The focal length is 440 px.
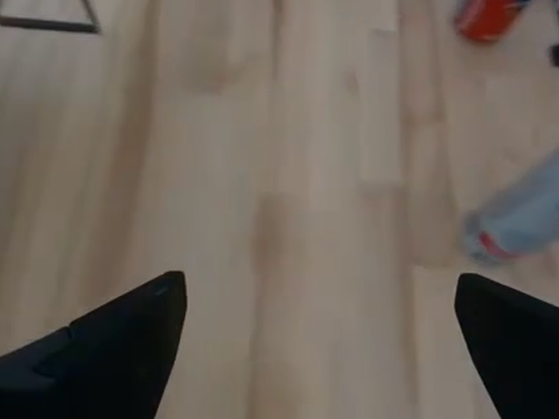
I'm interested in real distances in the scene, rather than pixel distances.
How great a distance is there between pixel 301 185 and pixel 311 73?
131mm

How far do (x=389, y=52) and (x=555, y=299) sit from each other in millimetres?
301

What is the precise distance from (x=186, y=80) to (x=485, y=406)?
408 millimetres

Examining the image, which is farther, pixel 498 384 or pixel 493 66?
pixel 493 66

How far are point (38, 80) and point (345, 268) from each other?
1.160ft

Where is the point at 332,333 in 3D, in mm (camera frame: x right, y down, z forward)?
(45, 105, 367)

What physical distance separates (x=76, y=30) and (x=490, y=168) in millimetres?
452

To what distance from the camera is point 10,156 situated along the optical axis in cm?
40.7

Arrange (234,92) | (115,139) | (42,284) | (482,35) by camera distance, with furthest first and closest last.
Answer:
(482,35), (234,92), (115,139), (42,284)

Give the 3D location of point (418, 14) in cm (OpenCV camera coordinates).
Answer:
(16.1, -22.5, 50.5)

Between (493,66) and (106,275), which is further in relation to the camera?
(493,66)

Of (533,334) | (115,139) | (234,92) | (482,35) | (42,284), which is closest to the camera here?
(533,334)

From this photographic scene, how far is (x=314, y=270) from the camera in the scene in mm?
386

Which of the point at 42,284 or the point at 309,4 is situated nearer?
the point at 42,284

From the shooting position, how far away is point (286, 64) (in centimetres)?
46.6

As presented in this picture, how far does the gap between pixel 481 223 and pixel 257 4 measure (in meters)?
0.335

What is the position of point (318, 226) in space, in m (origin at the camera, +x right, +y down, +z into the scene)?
(0.036, 0.016, 0.402)

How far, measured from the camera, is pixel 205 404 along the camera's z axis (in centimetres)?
34.1

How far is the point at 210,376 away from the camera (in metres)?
0.348

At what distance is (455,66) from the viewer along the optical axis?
0.481m

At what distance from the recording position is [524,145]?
1.475 ft

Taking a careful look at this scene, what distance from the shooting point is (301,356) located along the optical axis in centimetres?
35.9

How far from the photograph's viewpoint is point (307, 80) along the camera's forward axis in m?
0.461
